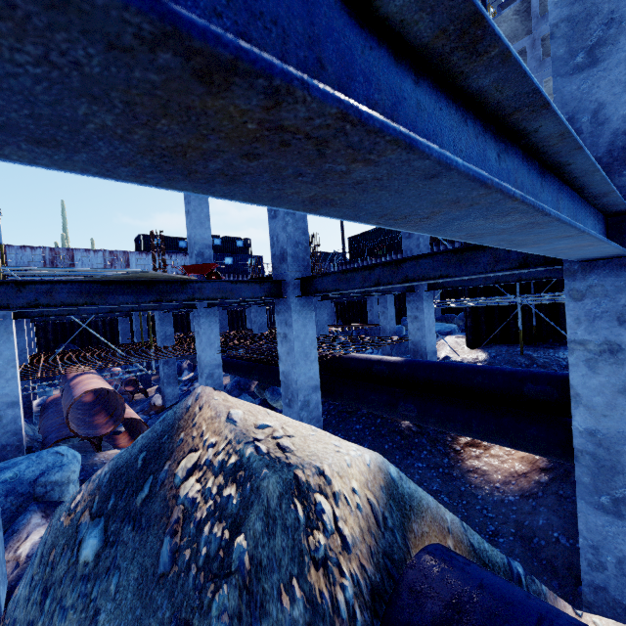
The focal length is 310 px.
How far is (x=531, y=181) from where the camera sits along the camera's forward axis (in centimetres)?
134

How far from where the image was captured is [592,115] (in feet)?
9.05

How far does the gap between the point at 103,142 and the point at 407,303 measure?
33.3ft

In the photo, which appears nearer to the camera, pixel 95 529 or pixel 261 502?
pixel 261 502

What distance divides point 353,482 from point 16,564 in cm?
540

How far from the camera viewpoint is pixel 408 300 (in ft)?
32.7

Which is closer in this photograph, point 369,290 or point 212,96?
point 212,96

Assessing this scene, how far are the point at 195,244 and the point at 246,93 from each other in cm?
1069

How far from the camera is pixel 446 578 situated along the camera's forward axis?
1761mm

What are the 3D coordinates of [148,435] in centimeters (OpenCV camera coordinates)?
(-139, 103, 264)

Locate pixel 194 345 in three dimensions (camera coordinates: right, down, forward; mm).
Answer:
(-5019, 1384, 13219)

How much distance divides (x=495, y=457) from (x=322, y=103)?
8517 millimetres

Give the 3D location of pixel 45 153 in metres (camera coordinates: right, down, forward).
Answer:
(-0.34, -0.21, 0.40)

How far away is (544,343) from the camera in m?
10.9

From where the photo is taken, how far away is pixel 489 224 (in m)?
1.01

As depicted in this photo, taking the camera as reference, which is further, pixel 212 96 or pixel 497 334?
pixel 497 334

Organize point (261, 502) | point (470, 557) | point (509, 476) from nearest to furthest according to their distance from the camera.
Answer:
point (261, 502)
point (470, 557)
point (509, 476)

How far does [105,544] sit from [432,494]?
6.31 meters

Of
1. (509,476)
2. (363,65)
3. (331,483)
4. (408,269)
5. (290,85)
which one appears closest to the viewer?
(290,85)

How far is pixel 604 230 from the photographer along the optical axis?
2602 mm

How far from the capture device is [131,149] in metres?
0.41

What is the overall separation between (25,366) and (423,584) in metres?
13.5

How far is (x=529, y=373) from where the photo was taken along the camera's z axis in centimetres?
545
